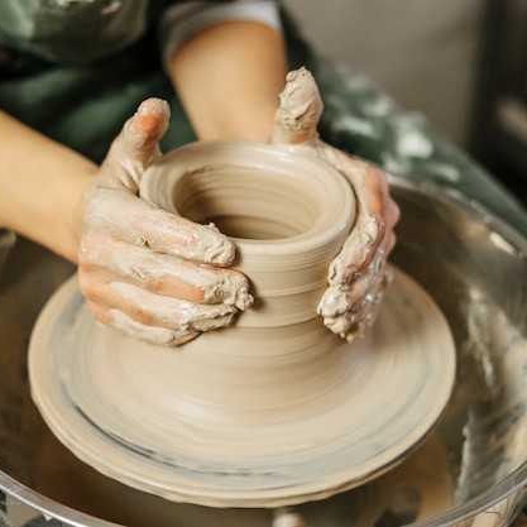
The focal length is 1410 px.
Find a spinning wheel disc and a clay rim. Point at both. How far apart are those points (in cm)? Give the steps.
Spinning wheel disc: at (264, 440), depth ≈ 89.6 cm
Clay rim: at (255, 161), depth ≈ 92.5 cm
Difference in the image plane ≈ 18.0 cm
Depth difference = 92.5 - 89.6 = 2.9 cm
Straight-line distance = √(difference in the image plane² + depth difference²) = √(18.0² + 2.9²) = 18.2 cm
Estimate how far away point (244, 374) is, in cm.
88.7
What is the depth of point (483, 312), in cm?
108.0
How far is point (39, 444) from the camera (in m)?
0.985
